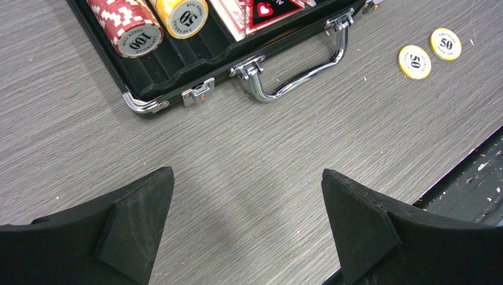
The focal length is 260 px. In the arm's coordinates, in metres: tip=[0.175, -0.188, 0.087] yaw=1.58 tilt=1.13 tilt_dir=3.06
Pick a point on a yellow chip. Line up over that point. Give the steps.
Yellow chip: pixel (414, 62)
Spot straight below the gripper: (232, 186)
Gap right in the picture ≈ 0.198 m
Gap up in the picture ≈ 0.135 m
Picture right, in the arm's axes = (cos(yaw), sin(yaw)) = (cos(1.58), sin(1.58)) = (-0.009, 1.000)
Picture up, in the arm's axes = (-sin(yaw), cos(yaw)) = (-1.000, -0.009)
Move = gap right × picture right + gap up × picture up = 0.198 × (-0.009, 1.000) + 0.135 × (-1.000, -0.009) = (-0.137, 0.197) m
Target = tip + move = (0.175, -0.188) + (-0.137, 0.197) = (0.038, 0.009) m
Distance to move = √((-0.137)² + 0.197²) = 0.240 m
Lined up before moving (within 0.02 m)? 0.240 ≥ 0.02, so no
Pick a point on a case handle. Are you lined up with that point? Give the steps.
Case handle: pixel (248, 69)
Spot straight below the gripper: (232, 186)
Gap right in the picture ≈ 0.009 m
Gap up in the picture ≈ 0.091 m
Picture right, in the arm's axes = (cos(yaw), sin(yaw)) = (cos(1.58), sin(1.58)) = (-0.009, 1.000)
Picture up, in the arm's axes = (-sin(yaw), cos(yaw)) = (-1.000, -0.009)
Move = gap right × picture right + gap up × picture up = 0.009 × (-0.009, 1.000) + 0.091 × (-1.000, -0.009) = (-0.091, 0.008) m
Target = tip + move = (0.175, -0.188) + (-0.091, 0.008) = (0.084, -0.180) m
Distance to move = √((-0.091)² + 0.008²) = 0.091 m
Lined up (within 0.02 m)? 0.091 ≥ 0.02, so no
